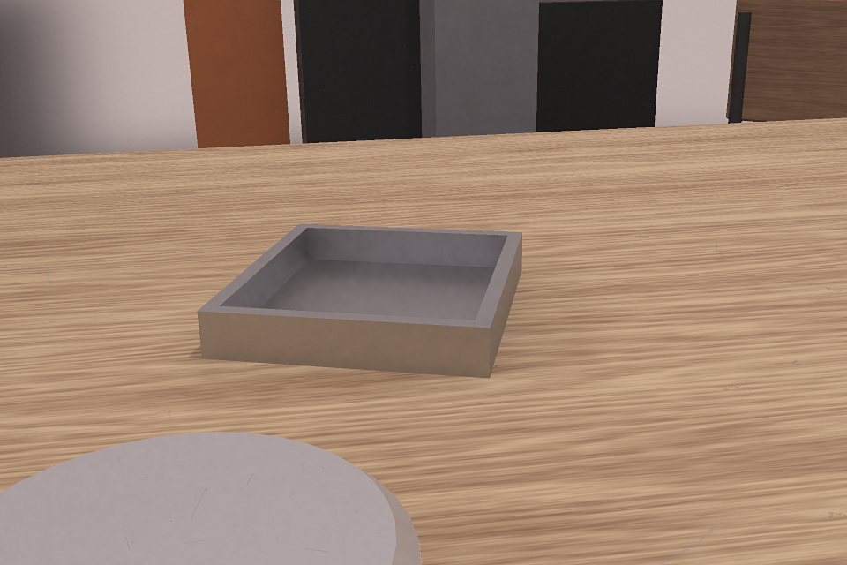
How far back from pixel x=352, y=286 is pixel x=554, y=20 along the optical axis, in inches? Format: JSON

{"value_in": 113.5}

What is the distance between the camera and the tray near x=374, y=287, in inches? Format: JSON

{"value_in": 14.4}

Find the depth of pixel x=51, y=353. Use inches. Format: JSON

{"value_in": 12.5}

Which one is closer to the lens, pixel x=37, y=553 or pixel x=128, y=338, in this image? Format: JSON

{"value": "pixel x=37, y=553"}

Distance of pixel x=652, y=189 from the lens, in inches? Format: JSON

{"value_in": 20.5}

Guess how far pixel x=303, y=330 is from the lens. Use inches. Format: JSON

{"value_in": 11.8}

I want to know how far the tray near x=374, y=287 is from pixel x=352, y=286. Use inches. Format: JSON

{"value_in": 0.4}

